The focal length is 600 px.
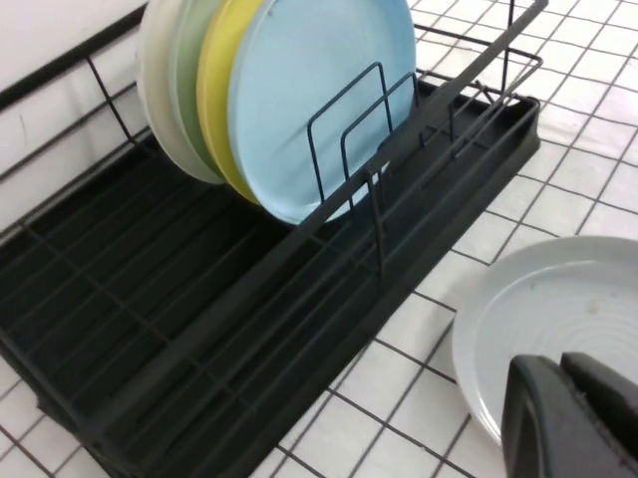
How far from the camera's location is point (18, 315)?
472mm

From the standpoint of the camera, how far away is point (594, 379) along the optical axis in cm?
10.0

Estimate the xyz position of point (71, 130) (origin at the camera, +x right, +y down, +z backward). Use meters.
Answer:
(-0.217, -0.099, -0.529)

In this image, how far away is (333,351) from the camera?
1.286 ft

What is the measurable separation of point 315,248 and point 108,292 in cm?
16.2

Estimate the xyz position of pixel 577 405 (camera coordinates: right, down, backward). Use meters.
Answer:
(0.038, 0.024, -0.091)

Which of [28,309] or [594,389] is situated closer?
[594,389]

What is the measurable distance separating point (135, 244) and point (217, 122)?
16.2 centimetres

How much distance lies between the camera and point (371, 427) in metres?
0.363

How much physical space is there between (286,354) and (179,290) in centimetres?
10.8

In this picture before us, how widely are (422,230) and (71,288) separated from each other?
0.275m

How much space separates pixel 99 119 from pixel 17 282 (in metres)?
0.160

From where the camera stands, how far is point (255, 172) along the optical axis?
1.309 ft

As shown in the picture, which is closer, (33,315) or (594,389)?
(594,389)

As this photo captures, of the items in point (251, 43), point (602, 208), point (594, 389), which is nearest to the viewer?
point (594, 389)

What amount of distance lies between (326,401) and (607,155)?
0.302 metres

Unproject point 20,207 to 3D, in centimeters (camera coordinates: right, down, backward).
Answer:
(-26.0, -3.2, -52.7)

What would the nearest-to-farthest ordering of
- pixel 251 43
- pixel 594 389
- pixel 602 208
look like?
pixel 594 389
pixel 251 43
pixel 602 208

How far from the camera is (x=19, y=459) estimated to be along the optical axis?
1.331 ft

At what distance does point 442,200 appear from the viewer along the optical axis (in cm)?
45.7

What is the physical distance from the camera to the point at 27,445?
0.410m

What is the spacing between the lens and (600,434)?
83 mm

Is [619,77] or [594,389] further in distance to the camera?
[619,77]
